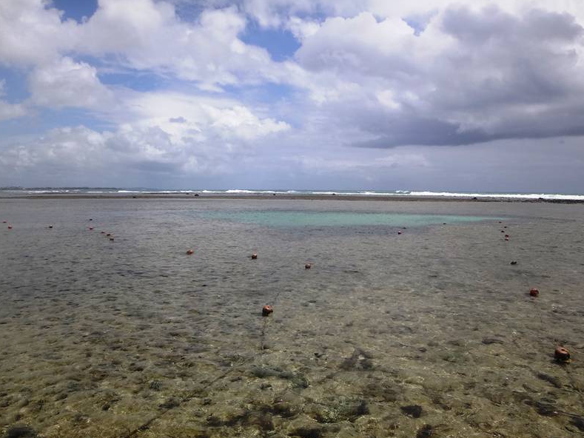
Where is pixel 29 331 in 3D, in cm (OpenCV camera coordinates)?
(-605, 259, 895)

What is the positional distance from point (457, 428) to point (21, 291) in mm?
12849

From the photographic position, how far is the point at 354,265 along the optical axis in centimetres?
1707

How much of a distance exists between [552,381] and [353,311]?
15.8ft

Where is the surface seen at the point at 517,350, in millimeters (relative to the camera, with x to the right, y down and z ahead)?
(4698, 2747, 8091)

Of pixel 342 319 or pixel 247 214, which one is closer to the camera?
pixel 342 319

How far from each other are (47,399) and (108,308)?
4812mm

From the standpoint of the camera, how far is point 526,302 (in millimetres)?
11534

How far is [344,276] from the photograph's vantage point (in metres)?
15.0

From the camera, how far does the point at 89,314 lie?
10.2 metres

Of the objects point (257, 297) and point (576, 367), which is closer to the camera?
point (576, 367)

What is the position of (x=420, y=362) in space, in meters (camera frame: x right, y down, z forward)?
(2.48, 2.79, 7.50)

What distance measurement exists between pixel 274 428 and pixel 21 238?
81.7 feet

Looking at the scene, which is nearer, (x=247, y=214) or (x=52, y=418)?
(x=52, y=418)

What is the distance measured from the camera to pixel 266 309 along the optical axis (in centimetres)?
1024

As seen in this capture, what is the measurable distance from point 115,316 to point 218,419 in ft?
18.6

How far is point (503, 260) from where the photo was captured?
1867 cm

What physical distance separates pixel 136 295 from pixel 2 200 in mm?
82566

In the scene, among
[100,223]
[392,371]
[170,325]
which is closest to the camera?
[392,371]

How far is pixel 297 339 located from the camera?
28.5ft

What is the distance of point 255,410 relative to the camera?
582 cm

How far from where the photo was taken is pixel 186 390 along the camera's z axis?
6405mm

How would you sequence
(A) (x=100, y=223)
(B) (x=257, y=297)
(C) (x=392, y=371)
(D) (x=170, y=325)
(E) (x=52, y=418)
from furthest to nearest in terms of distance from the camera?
(A) (x=100, y=223) > (B) (x=257, y=297) > (D) (x=170, y=325) > (C) (x=392, y=371) > (E) (x=52, y=418)
